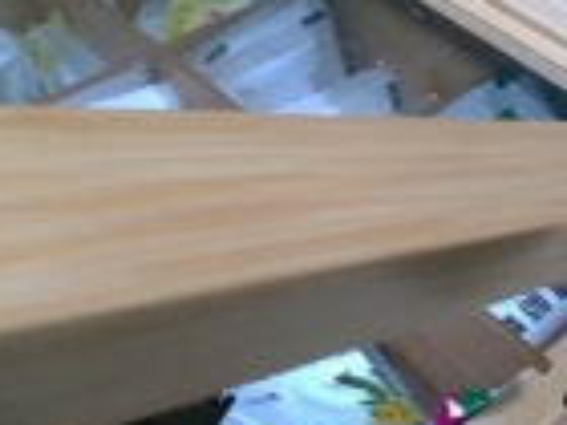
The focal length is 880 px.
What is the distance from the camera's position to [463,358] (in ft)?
0.664

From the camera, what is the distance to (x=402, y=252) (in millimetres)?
86

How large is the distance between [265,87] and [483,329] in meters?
0.113

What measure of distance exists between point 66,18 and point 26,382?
0.794ft

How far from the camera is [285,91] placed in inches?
10.80

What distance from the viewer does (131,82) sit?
9.83 inches

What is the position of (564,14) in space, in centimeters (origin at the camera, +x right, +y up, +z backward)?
(13.0, 9.2, -40.2)

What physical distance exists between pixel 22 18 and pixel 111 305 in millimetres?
253

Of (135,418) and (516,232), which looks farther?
(516,232)

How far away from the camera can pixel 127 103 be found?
0.247 metres

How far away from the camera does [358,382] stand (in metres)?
0.199

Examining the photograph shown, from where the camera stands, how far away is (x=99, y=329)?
0.063 meters

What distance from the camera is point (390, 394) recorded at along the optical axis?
19.9cm

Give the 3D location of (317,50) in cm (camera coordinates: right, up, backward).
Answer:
(1.1, 5.1, -28.0)
